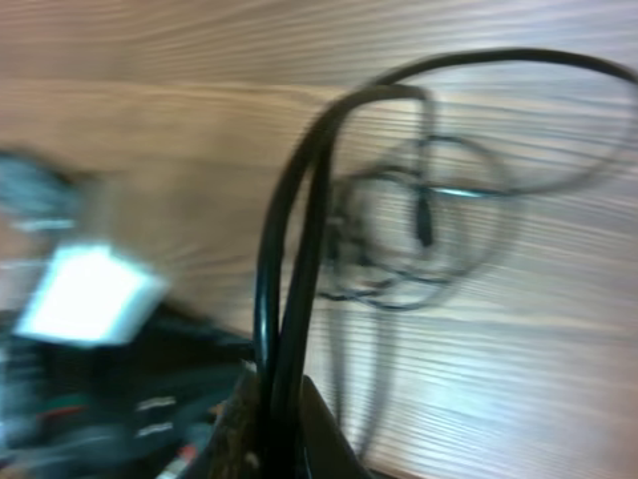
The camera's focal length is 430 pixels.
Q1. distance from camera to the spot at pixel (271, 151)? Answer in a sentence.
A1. From where the picture was taken, the spot at pixel (271, 151) is about 394 mm away.

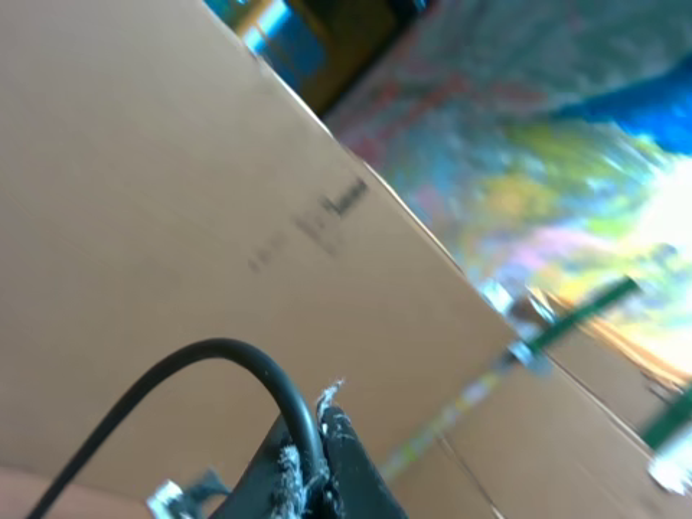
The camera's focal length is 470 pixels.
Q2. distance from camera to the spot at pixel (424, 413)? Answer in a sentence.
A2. From where the picture was taken, the spot at pixel (424, 413) is about 1099 mm away.

